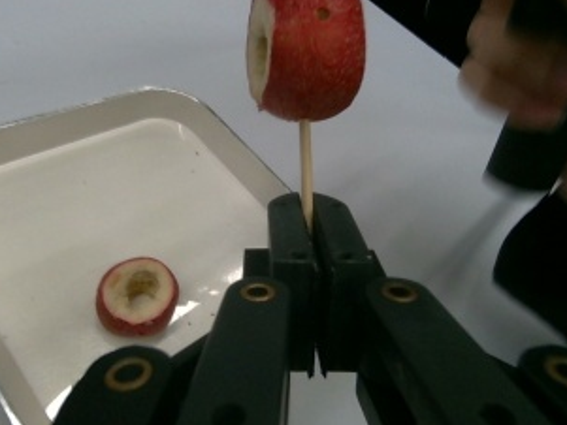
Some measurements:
In a selfie-style mirrored version of this photo, is the white tray seen at (119, 179) on the right side?
A) no B) yes
B
Sweeping your eyes across from the right edge, would the white tray seen at (119, 179) be seen after or before the midpoint?
A) before B) after
B
